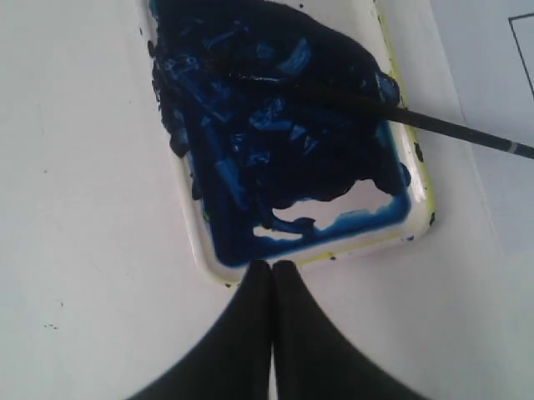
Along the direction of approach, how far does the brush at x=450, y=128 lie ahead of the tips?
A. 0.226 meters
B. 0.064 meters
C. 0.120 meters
A

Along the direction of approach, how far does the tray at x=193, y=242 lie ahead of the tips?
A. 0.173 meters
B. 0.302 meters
A

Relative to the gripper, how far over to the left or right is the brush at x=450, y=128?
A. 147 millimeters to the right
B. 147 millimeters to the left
A

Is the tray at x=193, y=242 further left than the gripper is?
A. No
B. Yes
B

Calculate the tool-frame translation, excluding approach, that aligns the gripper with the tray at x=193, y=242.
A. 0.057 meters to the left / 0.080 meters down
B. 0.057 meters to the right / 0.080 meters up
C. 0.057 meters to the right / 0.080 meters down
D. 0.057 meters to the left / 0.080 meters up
A

